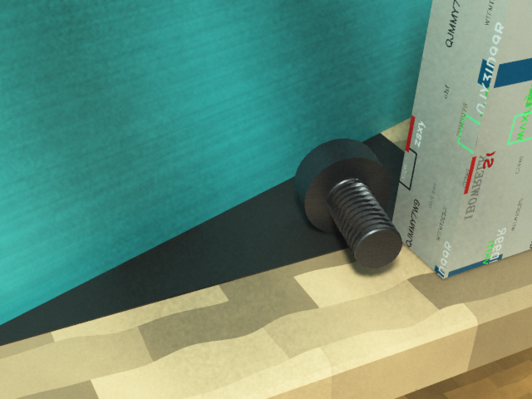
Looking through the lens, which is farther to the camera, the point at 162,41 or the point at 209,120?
the point at 209,120

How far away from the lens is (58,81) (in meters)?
0.25

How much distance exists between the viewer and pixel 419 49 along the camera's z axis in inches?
16.02

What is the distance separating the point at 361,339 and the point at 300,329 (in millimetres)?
22

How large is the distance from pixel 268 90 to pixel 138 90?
0.235 feet

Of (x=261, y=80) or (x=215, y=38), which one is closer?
(x=215, y=38)

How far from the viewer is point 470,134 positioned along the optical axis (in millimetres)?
279

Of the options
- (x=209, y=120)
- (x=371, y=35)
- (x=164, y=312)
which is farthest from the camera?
(x=371, y=35)

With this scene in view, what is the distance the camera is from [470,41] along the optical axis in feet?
0.88

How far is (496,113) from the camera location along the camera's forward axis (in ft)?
0.90

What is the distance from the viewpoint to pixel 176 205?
318 mm

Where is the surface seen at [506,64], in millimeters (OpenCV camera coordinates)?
(82, -46, 264)

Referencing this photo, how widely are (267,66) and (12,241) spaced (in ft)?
0.41

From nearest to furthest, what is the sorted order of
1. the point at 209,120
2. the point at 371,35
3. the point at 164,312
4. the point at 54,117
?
the point at 54,117
the point at 164,312
the point at 209,120
the point at 371,35

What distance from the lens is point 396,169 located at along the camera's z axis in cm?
38.4

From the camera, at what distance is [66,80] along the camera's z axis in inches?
9.89

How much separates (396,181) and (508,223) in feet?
0.23

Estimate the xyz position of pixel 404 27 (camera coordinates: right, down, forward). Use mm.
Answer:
(69, -86, 387)

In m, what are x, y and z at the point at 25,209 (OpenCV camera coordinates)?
(-0.081, 0.003, 0.262)

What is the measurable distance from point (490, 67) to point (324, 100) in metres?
0.11

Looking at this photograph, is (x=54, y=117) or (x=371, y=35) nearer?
(x=54, y=117)

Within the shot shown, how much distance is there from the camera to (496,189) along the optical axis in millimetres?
298

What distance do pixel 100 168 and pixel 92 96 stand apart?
2.9cm
